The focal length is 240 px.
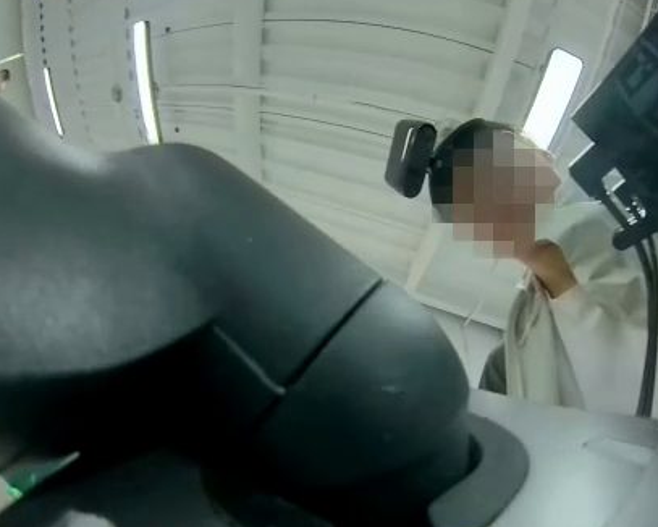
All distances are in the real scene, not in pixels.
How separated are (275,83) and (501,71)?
159.9 cm

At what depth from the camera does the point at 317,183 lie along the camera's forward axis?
6.980 ft

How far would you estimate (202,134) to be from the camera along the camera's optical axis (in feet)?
7.349

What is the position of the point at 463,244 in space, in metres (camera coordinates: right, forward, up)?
(1.149, 1.904, 0.160)

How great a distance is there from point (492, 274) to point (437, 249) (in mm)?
579

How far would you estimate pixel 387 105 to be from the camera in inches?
58.59

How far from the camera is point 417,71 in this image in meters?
1.268

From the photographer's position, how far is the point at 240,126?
5.904 ft

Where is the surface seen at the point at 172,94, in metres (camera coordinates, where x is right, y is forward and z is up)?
(-1.680, 2.041, 1.747)

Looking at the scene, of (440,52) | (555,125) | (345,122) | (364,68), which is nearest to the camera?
(555,125)

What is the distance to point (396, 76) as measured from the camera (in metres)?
1.340

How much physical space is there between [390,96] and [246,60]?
1.111 metres

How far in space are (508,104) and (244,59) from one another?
187.7cm

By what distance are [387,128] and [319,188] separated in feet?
2.645

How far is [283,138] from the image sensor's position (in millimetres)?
1959

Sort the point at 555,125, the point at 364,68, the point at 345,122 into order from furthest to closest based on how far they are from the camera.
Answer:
the point at 345,122, the point at 364,68, the point at 555,125

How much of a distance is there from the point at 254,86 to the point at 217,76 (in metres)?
0.483

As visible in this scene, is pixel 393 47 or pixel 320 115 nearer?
pixel 393 47

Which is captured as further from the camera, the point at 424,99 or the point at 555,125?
the point at 424,99

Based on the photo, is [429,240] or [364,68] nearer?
[364,68]

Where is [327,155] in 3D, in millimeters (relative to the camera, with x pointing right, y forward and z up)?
(-23, 1920, 891)

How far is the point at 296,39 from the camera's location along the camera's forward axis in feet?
4.575

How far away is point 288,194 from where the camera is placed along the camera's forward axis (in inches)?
91.69
